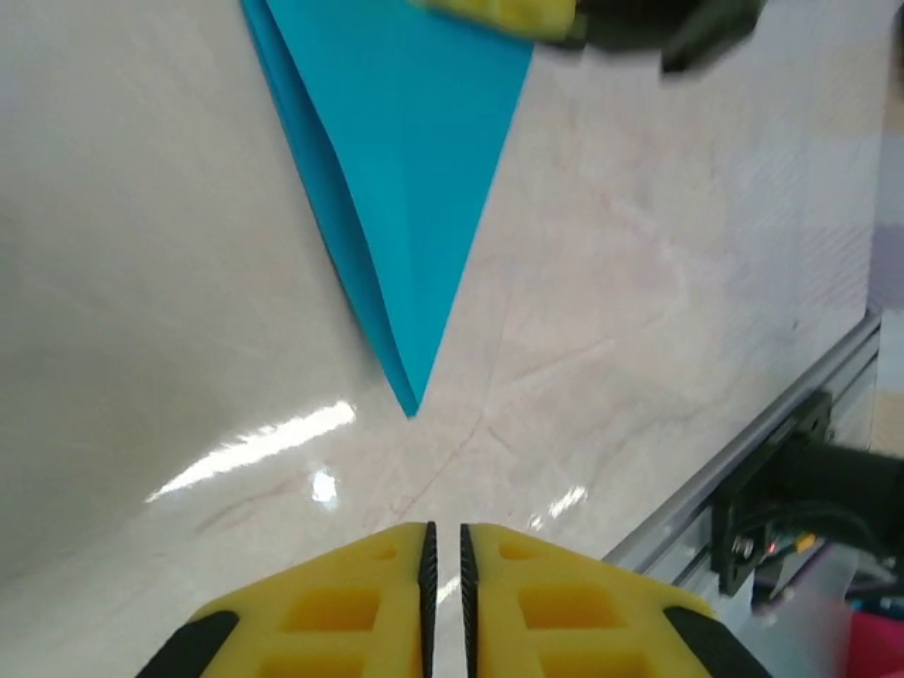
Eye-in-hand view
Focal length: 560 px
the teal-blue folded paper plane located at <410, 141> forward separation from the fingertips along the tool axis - 78mm
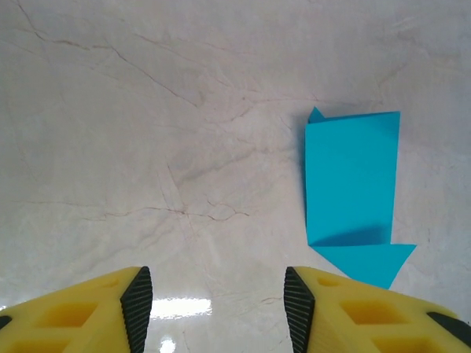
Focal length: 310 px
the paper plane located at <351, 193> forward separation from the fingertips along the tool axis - 157mm
